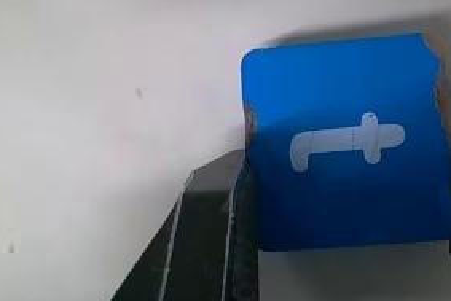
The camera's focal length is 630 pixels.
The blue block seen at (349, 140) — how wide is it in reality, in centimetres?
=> ~2.9 centimetres.
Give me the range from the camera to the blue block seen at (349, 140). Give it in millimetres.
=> ~91 millimetres.
